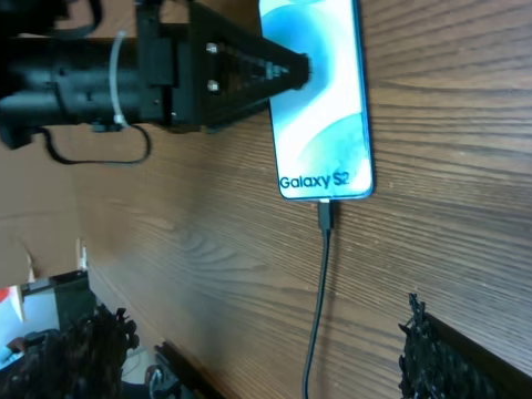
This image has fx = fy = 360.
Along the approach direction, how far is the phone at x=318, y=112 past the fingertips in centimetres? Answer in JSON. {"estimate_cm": 19.3}
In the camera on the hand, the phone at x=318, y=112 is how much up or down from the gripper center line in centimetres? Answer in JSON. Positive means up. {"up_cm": 1.9}
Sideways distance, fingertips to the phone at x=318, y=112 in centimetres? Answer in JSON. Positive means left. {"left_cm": -3.4}
